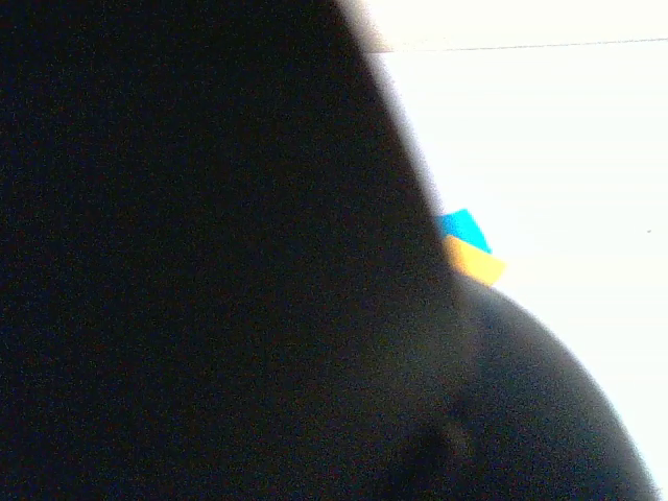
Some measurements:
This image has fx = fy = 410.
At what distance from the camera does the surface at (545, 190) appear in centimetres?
33.9 cm
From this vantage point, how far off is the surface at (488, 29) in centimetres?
44.2 cm
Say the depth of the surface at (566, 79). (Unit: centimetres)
39.8 cm
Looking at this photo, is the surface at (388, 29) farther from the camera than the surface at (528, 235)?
yes
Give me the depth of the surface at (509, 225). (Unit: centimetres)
32.9 cm
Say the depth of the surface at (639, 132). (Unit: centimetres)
34.7 cm
